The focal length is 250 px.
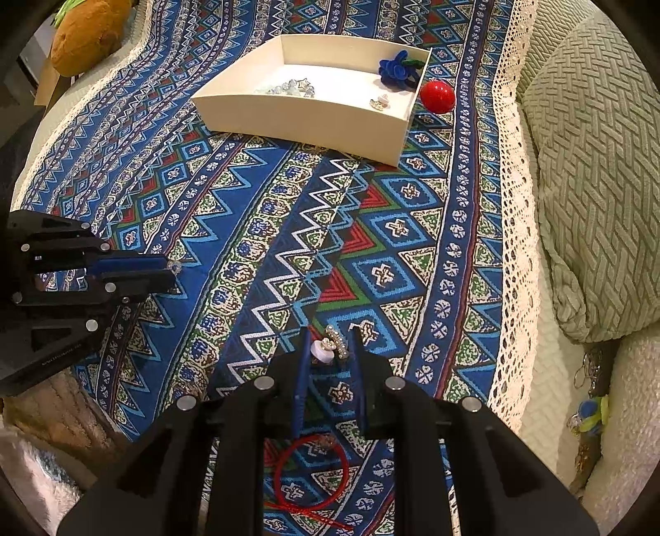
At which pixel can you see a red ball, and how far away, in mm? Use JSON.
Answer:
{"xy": [437, 95], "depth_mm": 167}

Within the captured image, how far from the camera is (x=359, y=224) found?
167 mm

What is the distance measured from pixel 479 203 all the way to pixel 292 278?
0.514 ft

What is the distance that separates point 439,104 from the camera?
0.172 meters

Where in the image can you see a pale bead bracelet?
(285, 87)

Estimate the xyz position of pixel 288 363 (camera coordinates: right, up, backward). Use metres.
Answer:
(-0.015, -0.034, -0.092)

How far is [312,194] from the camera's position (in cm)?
17.7

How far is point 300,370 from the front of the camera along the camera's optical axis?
8.8 cm

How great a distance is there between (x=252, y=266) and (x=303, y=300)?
0.134 feet

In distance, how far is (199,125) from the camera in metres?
0.225

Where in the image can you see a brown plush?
[86,35]

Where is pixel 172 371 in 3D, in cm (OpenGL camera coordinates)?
(-10.4, -6.5, -13.6)

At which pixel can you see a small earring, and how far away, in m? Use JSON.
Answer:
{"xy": [380, 102], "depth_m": 0.212}

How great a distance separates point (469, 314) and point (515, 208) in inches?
4.44

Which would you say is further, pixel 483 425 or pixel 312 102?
pixel 312 102

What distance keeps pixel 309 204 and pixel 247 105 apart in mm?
107

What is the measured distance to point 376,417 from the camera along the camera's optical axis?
0.224 ft

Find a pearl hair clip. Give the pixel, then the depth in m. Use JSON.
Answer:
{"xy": [332, 346], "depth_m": 0.130}

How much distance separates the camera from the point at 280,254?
160 millimetres

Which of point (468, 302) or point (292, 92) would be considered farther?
point (292, 92)

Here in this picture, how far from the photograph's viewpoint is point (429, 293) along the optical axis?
0.147 m

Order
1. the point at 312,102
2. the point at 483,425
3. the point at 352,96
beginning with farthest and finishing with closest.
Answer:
the point at 352,96 → the point at 312,102 → the point at 483,425

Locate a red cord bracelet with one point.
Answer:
(312,478)
